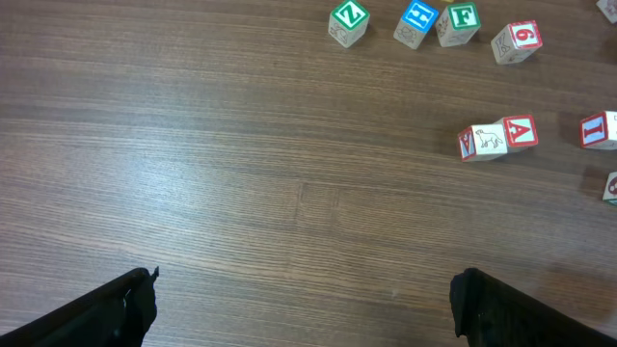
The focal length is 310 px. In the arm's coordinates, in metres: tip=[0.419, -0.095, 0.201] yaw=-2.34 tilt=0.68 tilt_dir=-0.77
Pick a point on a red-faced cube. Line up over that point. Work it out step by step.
Red-faced cube: at (599, 125)
Where the gripper would land: (307, 257)
Offset right in the picture ~ 0.280 m
Offset up in the picture ~ 0.128 m
Picture right, in the arm's axes = (cos(yaw), sin(yaw)) = (cos(-2.34), sin(-2.34)) = (-0.696, -0.718)
Picture up, in the arm's axes = (-sin(yaw), cos(yaw)) = (0.718, -0.696)
Move = offset right * picture right + offset up * picture up = 0.280 * (-0.696, -0.718) + 0.128 * (0.718, -0.696) = (-0.103, -0.290) m
New position = tip + move = (0.419, -0.095) + (-0.103, -0.290) = (0.316, -0.385) m
Length of the move = sqrt((-0.103)**2 + (-0.290)**2) = 0.308 m
Lined up before moving (within 0.02 m)? 0.308 >= 0.02, so no
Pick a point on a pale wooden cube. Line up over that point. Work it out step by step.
Pale wooden cube: at (483, 146)
Where the gripper would land: (307, 257)
Offset right in the picture ~ 0.162 m
Offset up in the picture ~ 0.103 m
Picture right, in the arm's axes = (cos(yaw), sin(yaw)) = (cos(-2.34), sin(-2.34)) = (-0.696, -0.718)
Picture up, in the arm's axes = (-sin(yaw), cos(yaw)) = (0.718, -0.696)
Move = offset right * picture right + offset up * picture up = 0.162 * (-0.696, -0.718) + 0.103 * (0.718, -0.696) = (-0.039, -0.188) m
New position = tip + move = (0.419, -0.095) + (-0.039, -0.188) = (0.380, -0.283) m
Length of the move = sqrt((-0.039)**2 + (-0.188)**2) = 0.192 m
Lined up before moving (within 0.02 m)? 0.192 >= 0.02, so no
